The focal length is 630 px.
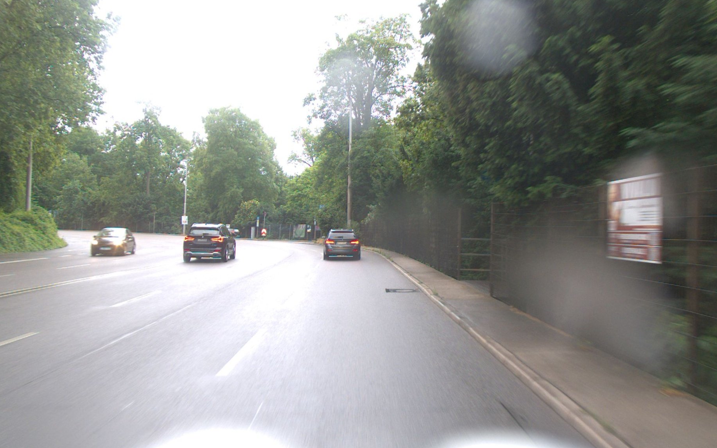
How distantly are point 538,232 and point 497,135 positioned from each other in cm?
199

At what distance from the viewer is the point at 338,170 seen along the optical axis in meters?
57.1

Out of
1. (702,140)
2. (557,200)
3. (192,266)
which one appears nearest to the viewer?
(702,140)

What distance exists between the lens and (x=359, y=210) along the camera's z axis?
2114 inches

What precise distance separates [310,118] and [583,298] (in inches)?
2180

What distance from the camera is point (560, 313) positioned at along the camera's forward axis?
9.00m

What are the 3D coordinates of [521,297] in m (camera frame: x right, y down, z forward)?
(2.88, 1.25, 11.16)

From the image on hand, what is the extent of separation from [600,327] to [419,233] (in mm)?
18744

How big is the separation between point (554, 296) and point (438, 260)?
1247cm

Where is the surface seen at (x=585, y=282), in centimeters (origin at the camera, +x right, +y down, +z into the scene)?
(318, 79, 882)

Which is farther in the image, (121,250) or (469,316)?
(121,250)

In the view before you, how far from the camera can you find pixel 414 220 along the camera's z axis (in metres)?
29.4

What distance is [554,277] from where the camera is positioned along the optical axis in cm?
921

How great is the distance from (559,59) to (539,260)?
13.1 ft

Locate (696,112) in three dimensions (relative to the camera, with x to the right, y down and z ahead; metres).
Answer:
(4.20, -1.32, 7.80)

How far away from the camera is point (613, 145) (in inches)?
355

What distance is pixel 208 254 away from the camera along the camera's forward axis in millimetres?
26693

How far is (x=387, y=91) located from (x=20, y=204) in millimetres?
30634

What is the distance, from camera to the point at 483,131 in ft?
37.2

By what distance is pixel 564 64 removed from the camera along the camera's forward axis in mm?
9242

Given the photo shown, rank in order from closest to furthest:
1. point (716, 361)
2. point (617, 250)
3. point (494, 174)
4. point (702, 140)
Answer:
1. point (716, 361)
2. point (702, 140)
3. point (617, 250)
4. point (494, 174)

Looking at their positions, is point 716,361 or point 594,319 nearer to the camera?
point 716,361

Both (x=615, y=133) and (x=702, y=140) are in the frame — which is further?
(x=615, y=133)
